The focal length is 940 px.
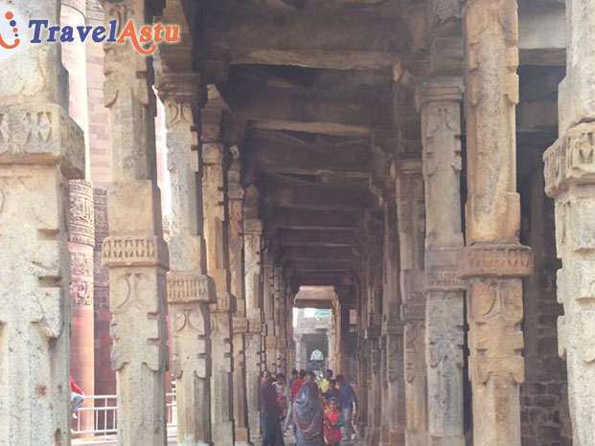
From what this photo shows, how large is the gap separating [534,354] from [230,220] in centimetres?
560

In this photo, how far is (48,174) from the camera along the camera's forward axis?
4.74m

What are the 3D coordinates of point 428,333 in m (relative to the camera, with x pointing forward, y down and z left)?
(9.59, 1.13, -1.34)

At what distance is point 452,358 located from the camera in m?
9.52

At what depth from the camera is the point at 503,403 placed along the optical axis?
24.1 feet

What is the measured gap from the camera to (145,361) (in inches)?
304

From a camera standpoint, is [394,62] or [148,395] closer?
[148,395]

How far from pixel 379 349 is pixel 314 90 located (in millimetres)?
7340

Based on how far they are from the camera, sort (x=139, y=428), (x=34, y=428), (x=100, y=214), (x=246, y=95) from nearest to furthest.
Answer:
(x=34, y=428) < (x=139, y=428) < (x=246, y=95) < (x=100, y=214)

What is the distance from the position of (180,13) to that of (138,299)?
3.84 m

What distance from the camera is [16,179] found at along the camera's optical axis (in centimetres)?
473

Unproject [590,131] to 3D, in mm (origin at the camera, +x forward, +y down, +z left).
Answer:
(4239, -414, -1328)

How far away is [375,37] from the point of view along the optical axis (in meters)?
11.5

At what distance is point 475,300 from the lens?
756 cm

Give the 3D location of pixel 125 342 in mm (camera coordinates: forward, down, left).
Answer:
(7765, 990, 1423)

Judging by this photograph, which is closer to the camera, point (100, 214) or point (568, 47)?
point (568, 47)

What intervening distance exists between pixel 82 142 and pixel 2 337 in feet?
3.75

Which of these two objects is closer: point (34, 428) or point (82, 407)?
point (34, 428)

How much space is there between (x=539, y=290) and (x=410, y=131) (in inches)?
175

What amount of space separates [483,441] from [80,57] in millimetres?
14660

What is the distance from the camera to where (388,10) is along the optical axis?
1143 cm

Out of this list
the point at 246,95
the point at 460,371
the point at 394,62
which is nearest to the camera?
the point at 460,371

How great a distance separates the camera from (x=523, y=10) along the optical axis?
11.4m
